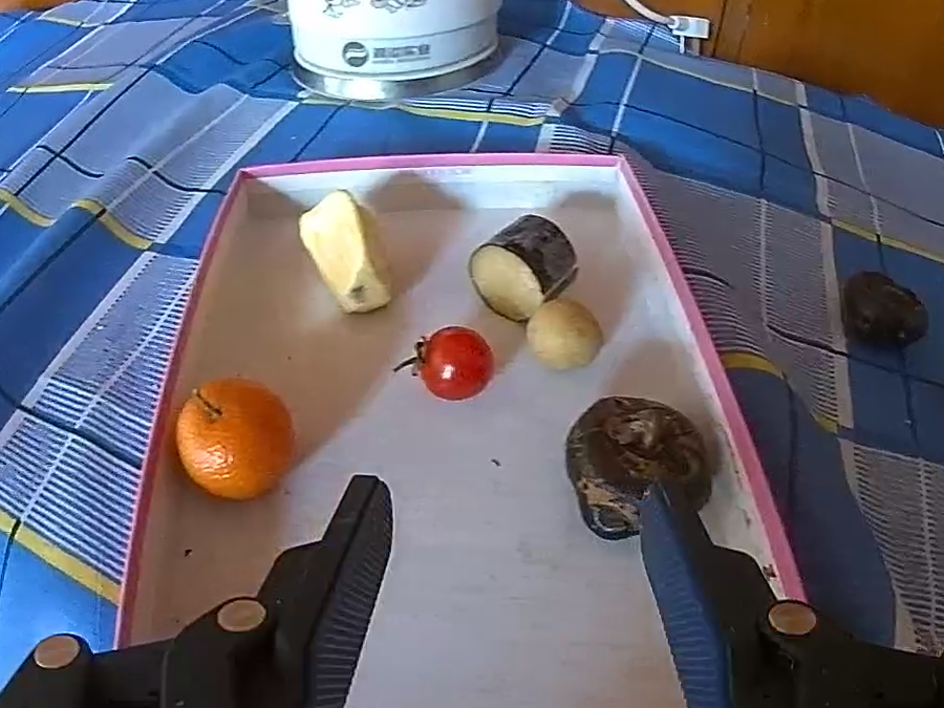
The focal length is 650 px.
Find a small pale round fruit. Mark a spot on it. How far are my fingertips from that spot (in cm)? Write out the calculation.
Where the fingertips would meet: pixel (511, 491), depth ~ 13.1 cm
Small pale round fruit: pixel (563, 334), depth ~ 23.2 cm
Ahead = object depth - fingertip depth = 23.2 - 13.1 = 10.1 cm
Right of the fingertips ~ 1.9 cm
Down from the fingertips ~ -3.1 cm
Distance = sqrt(ahead**2 + right**2 + down**2) = sqrt(10.1**2 + 1.9**2 + (-3.1)**2) = 10.7 cm
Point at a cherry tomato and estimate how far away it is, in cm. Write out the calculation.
Pixel: (455, 362)
Opposite edges: (419, 341), (488, 383)
Size in the image = sqrt((488 - 419)**2 + (383 - 341)**2) = 81 px
True size ~ 2.8 cm
Depth = focal length * true size / size in the image = 650 * 2.8 / 81 = 22.5 cm
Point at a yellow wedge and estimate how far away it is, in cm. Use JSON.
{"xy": [344, 251], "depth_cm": 24.2}
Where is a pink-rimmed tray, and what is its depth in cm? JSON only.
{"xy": [450, 166], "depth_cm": 29.7}
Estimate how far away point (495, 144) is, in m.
0.35
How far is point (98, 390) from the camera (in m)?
0.22
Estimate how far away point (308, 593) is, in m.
0.08
